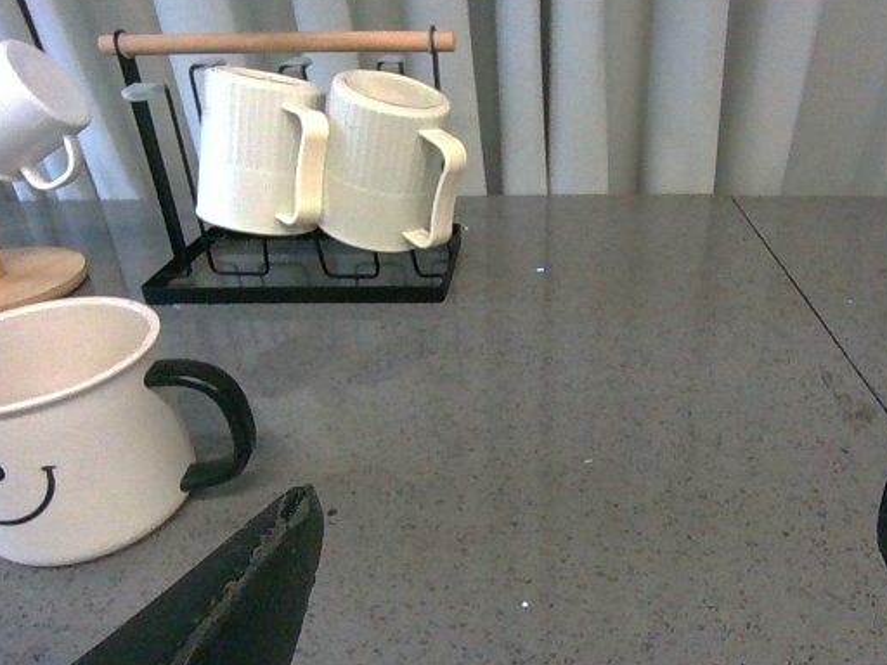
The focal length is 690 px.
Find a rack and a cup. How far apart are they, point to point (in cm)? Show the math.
Rack: pixel (217, 267), depth ≈ 55.7 cm
Cup: pixel (82, 458), depth ≈ 26.7 cm
Gap in the image plane ≈ 13.1 cm
Depth gap = 55.7 - 26.7 = 29.0 cm
Straight-line distance = sqrt(gap in the image plane^2 + depth gap^2) = sqrt(13.1^2 + 29.0^2) = 31.8 cm
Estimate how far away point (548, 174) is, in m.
0.729
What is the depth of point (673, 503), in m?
0.324
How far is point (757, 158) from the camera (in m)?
0.715
